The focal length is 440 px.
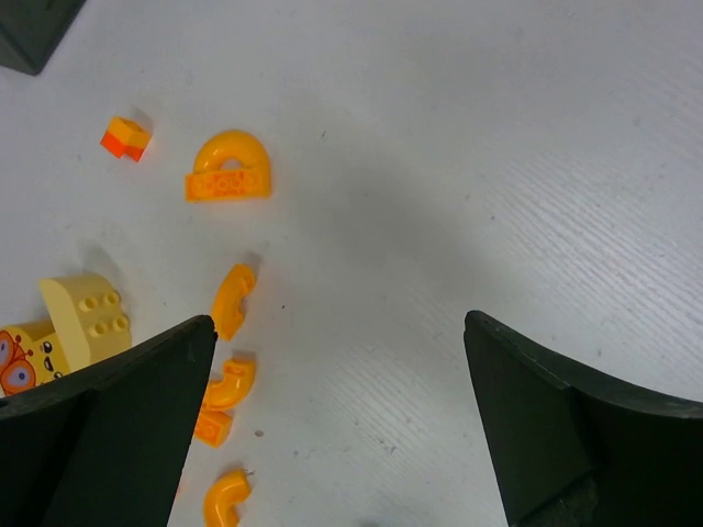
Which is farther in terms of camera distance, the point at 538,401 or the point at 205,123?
the point at 205,123

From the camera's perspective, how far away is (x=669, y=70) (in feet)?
0.609

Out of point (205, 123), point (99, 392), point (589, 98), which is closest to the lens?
point (99, 392)

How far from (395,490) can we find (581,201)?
0.176 m

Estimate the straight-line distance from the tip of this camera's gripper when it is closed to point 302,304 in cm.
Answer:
9.3

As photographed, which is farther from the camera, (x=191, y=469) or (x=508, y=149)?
(x=191, y=469)

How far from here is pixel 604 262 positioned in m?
0.198

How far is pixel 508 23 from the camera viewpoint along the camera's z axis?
7.91 inches

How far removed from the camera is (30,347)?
253mm

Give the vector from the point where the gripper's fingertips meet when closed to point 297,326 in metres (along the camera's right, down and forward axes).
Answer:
(-0.026, 0.014, 0.092)

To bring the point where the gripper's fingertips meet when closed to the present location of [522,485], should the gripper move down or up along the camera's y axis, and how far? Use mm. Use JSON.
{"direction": "down", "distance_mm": 32}

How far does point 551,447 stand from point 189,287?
22.2cm

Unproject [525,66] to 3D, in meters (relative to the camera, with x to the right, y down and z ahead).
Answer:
(0.080, -0.093, 0.201)

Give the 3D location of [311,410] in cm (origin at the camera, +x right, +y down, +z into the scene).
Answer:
(-2.4, 8.0, 24.3)

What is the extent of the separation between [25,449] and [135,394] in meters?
0.031

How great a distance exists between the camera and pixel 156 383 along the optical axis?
0.347 ft

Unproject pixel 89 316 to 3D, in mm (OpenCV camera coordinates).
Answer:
(-153, 29, 248)

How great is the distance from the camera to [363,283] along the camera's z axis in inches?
9.04

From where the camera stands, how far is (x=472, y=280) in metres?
0.215

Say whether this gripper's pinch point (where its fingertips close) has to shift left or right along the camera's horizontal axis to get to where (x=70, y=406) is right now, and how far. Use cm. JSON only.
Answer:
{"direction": "left", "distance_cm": 4.4}

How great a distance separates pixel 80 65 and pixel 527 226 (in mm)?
280

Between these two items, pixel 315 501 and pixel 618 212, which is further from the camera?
pixel 315 501

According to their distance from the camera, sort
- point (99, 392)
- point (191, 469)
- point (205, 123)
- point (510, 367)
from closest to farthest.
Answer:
point (99, 392) → point (510, 367) → point (205, 123) → point (191, 469)

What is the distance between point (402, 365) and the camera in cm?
22.7

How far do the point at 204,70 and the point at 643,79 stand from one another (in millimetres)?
220

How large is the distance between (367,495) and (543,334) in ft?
0.425

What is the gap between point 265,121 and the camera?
0.237m
